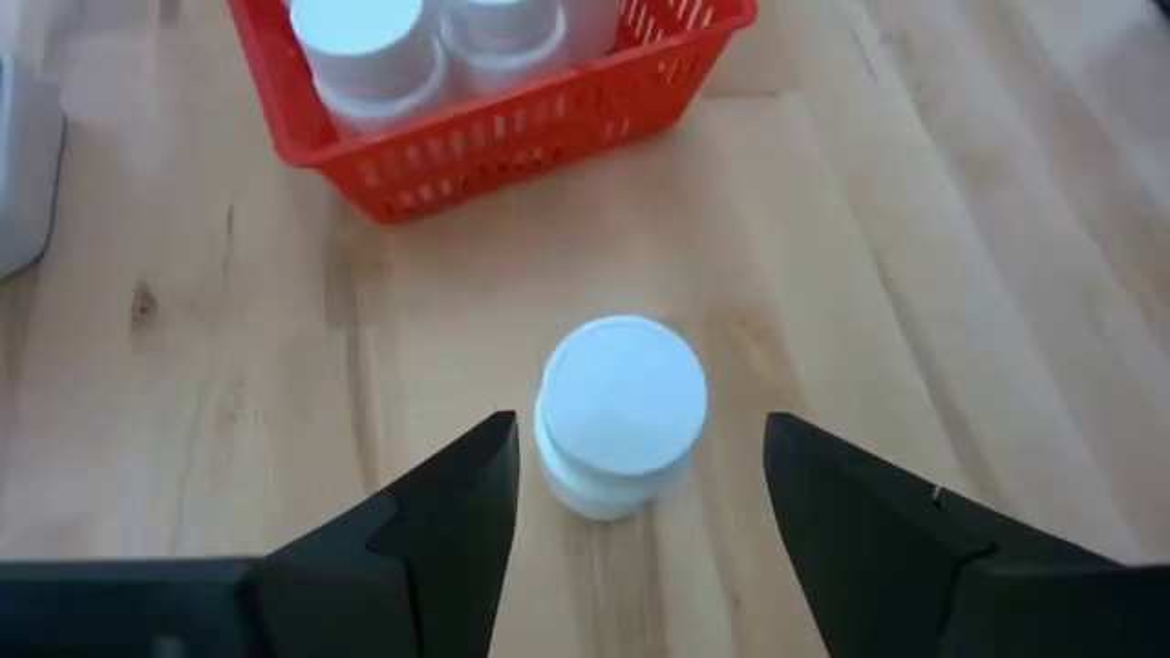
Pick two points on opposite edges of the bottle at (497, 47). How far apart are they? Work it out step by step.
Real size ≈ 3.8 cm
Edges: (448, 47), (565, 47)
Size in pixels = 565 − 448 = 117 px
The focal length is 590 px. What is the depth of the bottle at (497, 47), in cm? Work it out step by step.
Depth = focal length × real size / size in pixels = 590 × 3.8 / 117 = 19.2 cm
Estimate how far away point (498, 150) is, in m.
0.214
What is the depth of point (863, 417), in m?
0.217
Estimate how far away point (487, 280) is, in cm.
23.3
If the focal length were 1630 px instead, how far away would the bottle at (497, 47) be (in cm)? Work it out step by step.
Depth = focal length × real size / size in pixels = 1630 × 3.8 / 117 = 52.9 cm
